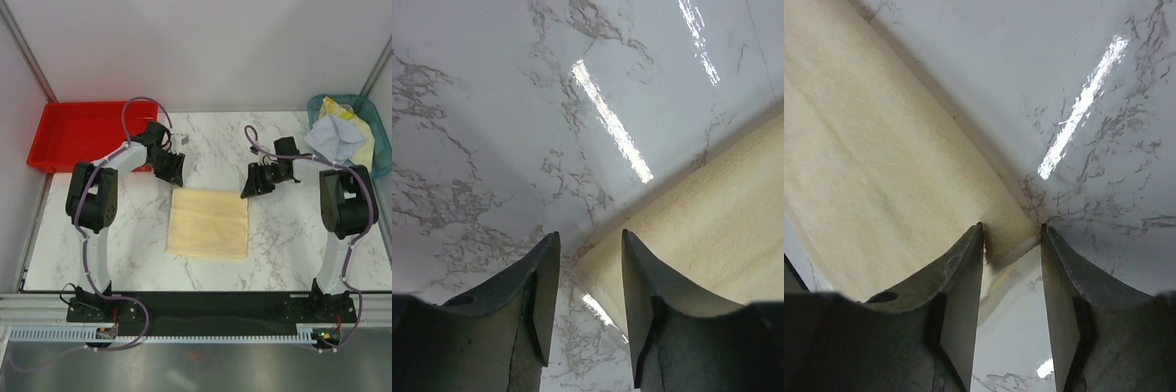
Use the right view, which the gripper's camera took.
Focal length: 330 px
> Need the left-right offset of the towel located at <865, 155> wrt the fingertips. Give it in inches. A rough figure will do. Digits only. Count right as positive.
-4
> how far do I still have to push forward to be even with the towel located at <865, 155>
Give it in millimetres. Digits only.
74
